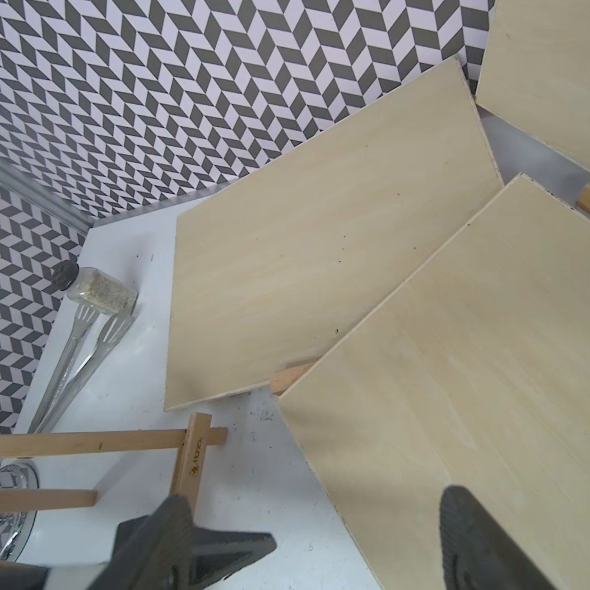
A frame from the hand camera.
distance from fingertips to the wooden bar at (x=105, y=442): 285 mm
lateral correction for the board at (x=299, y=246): 21 mm to the right
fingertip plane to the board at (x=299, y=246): 344 mm
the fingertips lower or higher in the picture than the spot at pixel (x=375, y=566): higher
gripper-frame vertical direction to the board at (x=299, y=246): down
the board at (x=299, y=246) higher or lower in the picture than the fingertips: higher
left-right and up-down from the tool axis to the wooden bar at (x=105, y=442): 153 mm to the left, then 166 mm down
